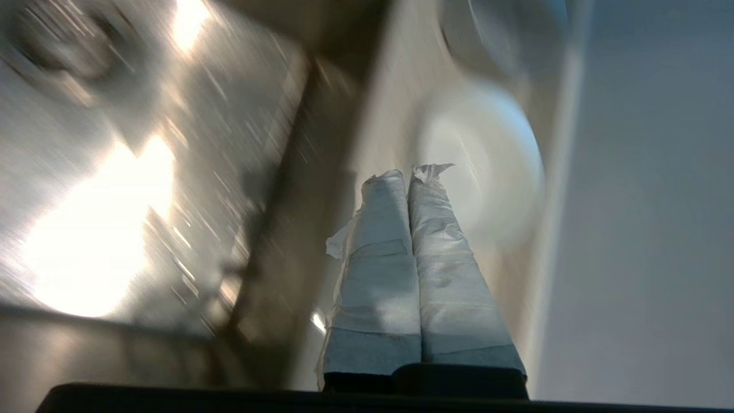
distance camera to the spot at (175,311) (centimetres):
40.5
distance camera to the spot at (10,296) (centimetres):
34.5
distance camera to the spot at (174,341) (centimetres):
40.0
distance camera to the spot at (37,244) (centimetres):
35.7
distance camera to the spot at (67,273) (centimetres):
36.6
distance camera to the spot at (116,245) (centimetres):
38.7
